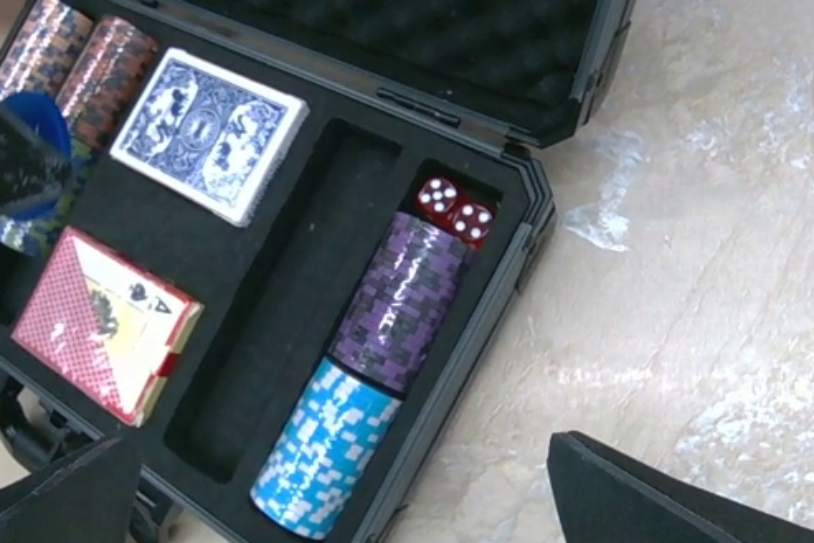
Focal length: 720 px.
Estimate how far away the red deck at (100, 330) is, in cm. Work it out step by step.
True size: about 6.5 cm
Endpoints: (71, 382), (137, 268)
Size in the image = sqrt((137 - 71)^2 + (382 - 268)^2) = 132 px
Depth = focal length * true size / size in the image = 720 * 6.5 / 132 = 35.5 cm
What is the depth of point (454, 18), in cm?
31.4
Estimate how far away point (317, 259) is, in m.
0.35
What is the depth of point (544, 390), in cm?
33.3
